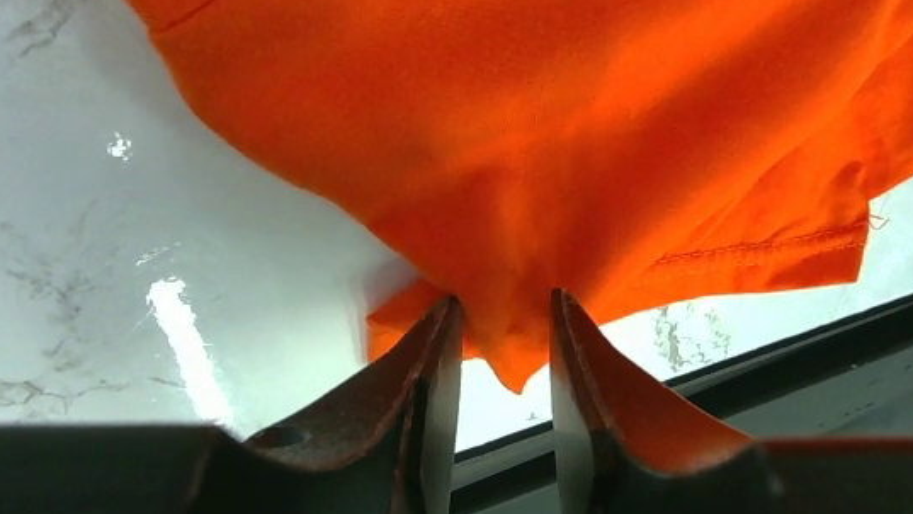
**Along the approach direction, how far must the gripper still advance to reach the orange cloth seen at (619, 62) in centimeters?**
Roughly 3.2 centimetres ahead of the tips.

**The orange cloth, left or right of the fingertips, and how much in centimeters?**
Something like 2.4 centimetres right.

